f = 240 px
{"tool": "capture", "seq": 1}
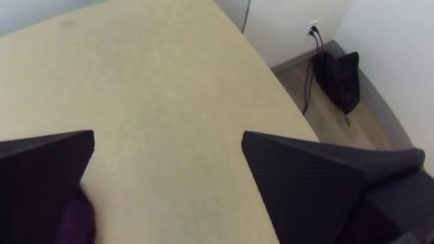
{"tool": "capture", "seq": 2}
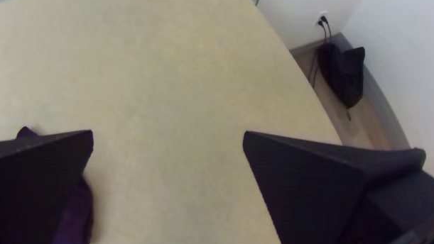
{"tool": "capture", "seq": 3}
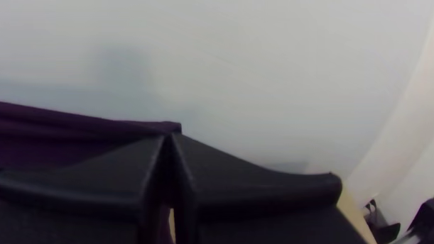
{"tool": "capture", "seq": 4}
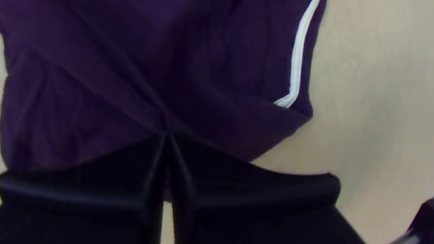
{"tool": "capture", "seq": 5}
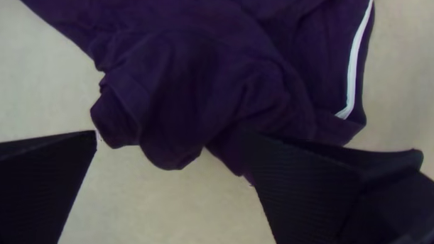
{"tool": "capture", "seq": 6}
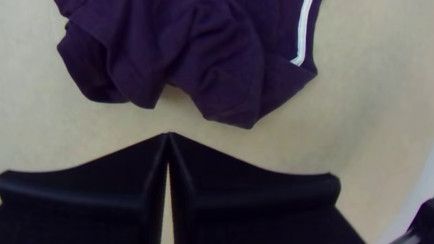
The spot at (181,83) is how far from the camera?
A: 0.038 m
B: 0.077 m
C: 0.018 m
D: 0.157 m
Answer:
D
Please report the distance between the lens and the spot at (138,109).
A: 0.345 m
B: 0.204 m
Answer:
B
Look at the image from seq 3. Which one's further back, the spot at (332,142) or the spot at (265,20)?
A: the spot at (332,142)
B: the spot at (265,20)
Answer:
A
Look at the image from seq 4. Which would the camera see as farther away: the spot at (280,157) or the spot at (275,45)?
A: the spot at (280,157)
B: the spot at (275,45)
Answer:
A
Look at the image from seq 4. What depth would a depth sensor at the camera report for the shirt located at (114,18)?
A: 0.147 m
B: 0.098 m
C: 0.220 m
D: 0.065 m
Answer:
A
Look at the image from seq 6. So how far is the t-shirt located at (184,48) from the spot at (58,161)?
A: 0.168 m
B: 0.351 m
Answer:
A
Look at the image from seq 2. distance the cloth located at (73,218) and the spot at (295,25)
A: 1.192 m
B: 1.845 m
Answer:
A
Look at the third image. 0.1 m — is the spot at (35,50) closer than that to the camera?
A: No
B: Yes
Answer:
A
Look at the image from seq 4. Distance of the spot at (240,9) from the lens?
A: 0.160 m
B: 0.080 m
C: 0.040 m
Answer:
A
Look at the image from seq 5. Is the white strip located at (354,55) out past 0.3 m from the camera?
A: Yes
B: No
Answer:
B
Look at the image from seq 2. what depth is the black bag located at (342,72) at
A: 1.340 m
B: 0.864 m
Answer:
A
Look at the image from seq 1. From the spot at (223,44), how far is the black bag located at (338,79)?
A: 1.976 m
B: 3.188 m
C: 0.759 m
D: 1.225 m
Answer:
D
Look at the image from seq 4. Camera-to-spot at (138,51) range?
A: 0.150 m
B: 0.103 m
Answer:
A
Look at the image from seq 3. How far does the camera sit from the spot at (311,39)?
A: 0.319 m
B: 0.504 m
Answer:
A
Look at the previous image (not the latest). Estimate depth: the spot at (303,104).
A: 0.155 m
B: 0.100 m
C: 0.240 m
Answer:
A
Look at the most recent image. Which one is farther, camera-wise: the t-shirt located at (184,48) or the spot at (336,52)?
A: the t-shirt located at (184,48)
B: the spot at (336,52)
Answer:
B
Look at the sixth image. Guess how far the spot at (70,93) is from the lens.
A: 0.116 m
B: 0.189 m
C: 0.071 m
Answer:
B
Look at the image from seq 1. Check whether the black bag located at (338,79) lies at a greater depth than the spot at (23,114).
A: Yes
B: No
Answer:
A
